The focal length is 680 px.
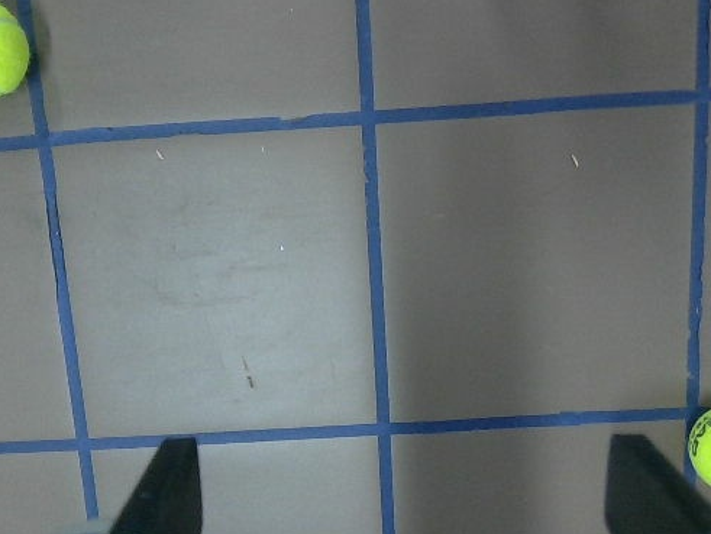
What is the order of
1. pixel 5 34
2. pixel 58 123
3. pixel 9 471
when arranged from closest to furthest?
pixel 5 34 → pixel 58 123 → pixel 9 471

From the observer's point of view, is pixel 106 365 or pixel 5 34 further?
pixel 106 365

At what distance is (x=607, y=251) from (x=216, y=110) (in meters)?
0.307

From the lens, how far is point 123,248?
1.680 ft

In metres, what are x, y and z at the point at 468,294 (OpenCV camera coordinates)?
(0.086, 0.021, 0.514)

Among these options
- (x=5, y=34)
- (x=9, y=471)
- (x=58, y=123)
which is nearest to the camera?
(x=5, y=34)

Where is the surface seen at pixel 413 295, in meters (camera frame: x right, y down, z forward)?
(0.044, 0.022, 0.515)

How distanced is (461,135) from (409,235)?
0.082 m

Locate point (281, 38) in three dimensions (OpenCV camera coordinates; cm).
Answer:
(-5.3, -16.3, 48.7)

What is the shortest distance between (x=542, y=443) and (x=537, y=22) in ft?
1.039

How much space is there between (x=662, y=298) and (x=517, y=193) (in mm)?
138

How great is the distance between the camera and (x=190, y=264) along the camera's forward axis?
514 mm

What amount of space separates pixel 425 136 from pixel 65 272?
290mm

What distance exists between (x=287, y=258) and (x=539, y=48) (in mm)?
236

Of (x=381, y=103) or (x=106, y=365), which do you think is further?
(x=106, y=365)

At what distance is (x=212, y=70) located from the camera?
0.491m

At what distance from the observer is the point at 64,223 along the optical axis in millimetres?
510

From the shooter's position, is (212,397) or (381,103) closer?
(381,103)

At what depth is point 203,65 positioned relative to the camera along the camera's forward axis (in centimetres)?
49.0

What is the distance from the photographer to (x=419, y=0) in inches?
18.95

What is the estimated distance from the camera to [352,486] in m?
0.540

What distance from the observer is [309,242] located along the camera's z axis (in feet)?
1.672

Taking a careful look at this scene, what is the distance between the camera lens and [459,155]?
0.498 meters
